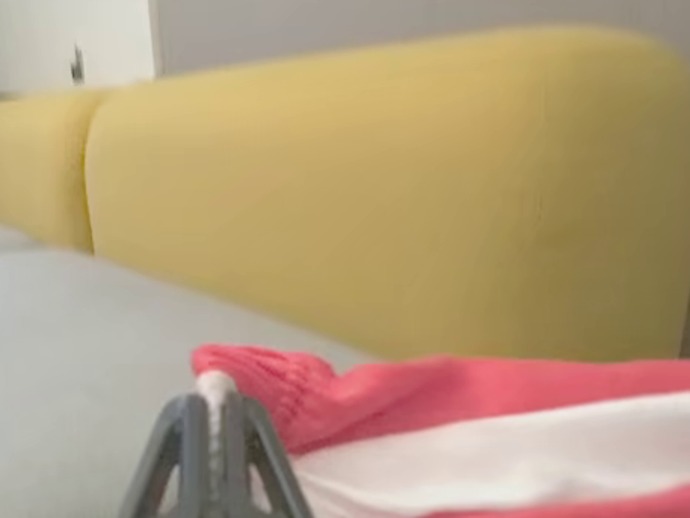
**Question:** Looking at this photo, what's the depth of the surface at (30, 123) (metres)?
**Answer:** 1.738

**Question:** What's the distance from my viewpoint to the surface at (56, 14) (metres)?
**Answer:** 2.289

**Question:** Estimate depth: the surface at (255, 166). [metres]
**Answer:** 1.066

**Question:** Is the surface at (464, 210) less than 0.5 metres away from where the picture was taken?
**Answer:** No

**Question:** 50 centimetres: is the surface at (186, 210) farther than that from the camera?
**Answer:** Yes

